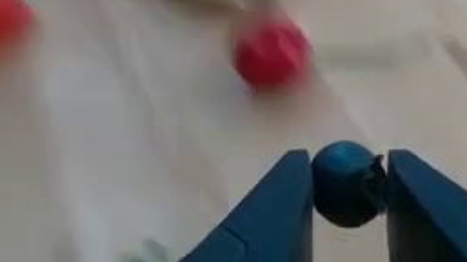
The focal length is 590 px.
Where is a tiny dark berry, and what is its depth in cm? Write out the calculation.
Pixel: (344, 184)
Opposite edges: (347, 140), (351, 227)
Span in pixels = sqrt((351 - 347)^2 + (227 - 140)^2) = 87 px
Real span ≈ 1.6 cm
Depth = focal length * real span / span in pixels = 590 * 1.6 / 87 = 10.9 cm
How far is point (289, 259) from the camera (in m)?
0.067
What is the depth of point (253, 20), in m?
0.218
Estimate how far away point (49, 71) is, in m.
0.204
